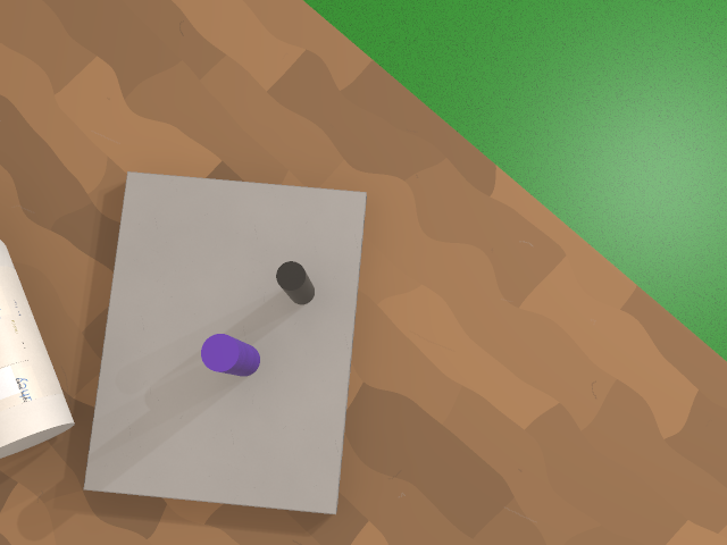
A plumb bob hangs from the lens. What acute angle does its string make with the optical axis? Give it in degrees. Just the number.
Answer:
9
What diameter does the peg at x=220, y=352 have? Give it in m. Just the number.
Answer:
0.016
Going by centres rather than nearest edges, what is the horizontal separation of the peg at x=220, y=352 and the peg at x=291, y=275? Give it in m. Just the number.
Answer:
0.044
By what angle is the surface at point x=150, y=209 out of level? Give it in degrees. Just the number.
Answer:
0
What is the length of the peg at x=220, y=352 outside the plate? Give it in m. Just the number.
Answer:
0.065
